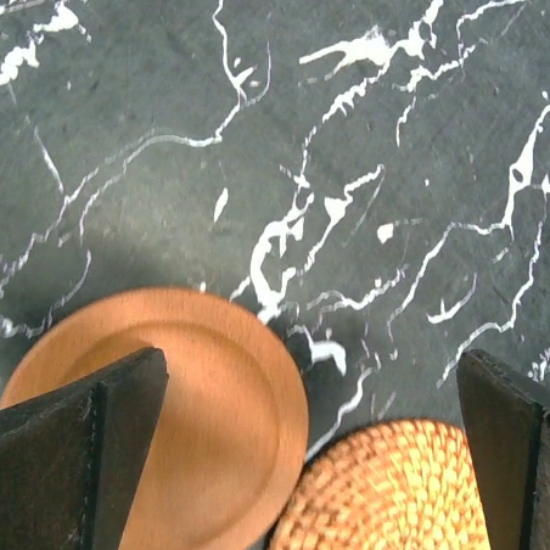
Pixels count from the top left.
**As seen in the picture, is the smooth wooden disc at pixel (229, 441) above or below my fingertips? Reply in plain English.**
The smooth wooden disc at pixel (229, 441) appears below the fingertips in the picture.

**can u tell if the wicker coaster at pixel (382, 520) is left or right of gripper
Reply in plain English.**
For alignment with the wicker coaster at pixel (382, 520), the direction of travel is right.

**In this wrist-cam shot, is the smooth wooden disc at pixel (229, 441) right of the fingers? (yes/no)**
no

